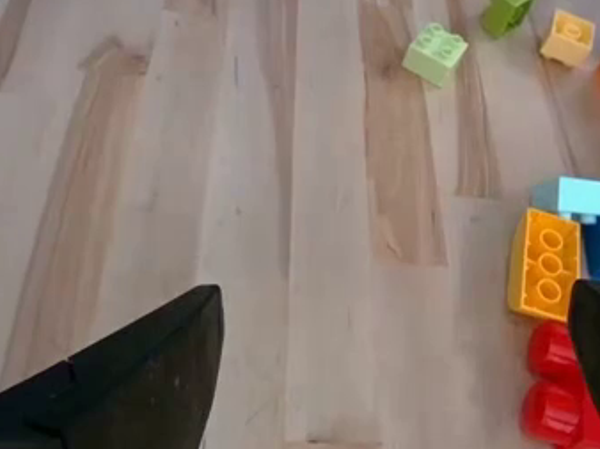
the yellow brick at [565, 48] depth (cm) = 42.4
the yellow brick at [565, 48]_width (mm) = 33
